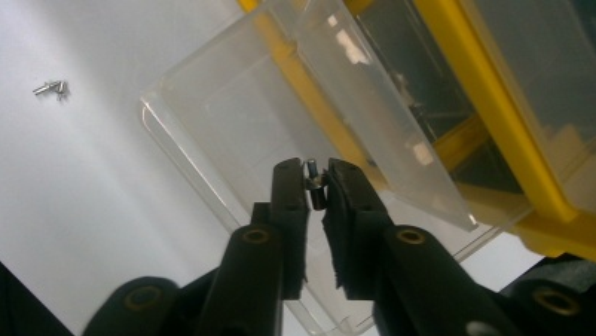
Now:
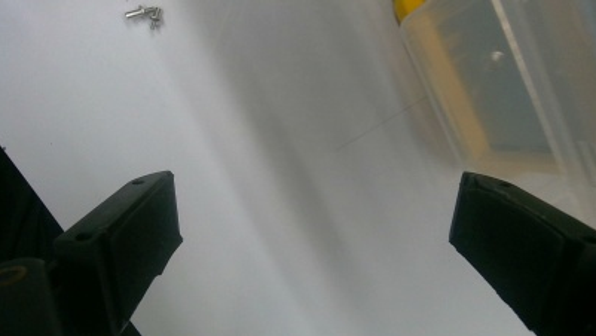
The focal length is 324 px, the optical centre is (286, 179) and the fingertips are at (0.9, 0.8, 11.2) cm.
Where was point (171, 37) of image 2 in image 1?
[78, 104]
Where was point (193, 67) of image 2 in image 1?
[101, 126]
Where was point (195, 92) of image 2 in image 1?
[105, 147]
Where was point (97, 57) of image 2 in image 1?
[18, 128]
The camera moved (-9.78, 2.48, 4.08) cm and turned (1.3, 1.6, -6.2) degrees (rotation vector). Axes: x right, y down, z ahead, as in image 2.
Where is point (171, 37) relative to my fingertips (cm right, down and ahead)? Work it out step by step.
Match in image 1: (78, 104)
Lens distortion: small
Without the rotation = (78, 104) rotated by (-1.3, -1.6, 6.2) degrees = (75, 88)
Shift in x = 75 - 171 = -96 px
Pixels from centre = 75 - 286 = -211 px
Depth = (focal length * move right - pixels from centre * move ahead) / shift = (324 * (-9.78) - (-211) * 4.08) / (-96) = (-3168.72 - (-860.88)) / (-96) = -2307.84 / (-96) = 24.0 cm
Right of the camera: about -8.7 cm
Down from the camera: about -10.6 cm
Offset = (right, down, depth) - fingertips = (-8.7, -10.6, 24.0) - (0.9, 0.8, 11.2) = (-9.6, -11.4, 12.8) cm
Would the fingertips close on that exact spot? no
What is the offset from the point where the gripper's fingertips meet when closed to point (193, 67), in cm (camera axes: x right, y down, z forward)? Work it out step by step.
Match in image 1: (101, 126)
Lens distortion: small
Without the rotation = (101, 126) rotated by (-1.3, -1.6, 6.2) degrees = (96, 112)
Shift in x = 96 - 193 = -97 px
Pixels from centre = 96 - 286 = -190 px
Depth = (focal length * move right - pixels from centre * move ahead) / shift = (324 * (-9.78) - (-190) * 4.08) / (-97) = (-3168.72 - (-775.2)) / (-97) = -2393.52 / (-97) = 24.7 cm
Right of the camera = (x - centre x) * depth / focal length = (193 - 286) * 24.7 / 324 = -7.1 cm
Down from the camera = (y - centre y) * depth / focal length = (67 - 179) * 24.7 / 324 = -8.5 cm
Offset = (right, down, depth) - fingertips = (-7.1, -8.5, 24.7) - (0.9, 0.8, 11.2) = (-8.0, -9.3, 13.5) cm
Would the fingertips close on that exact spot? no
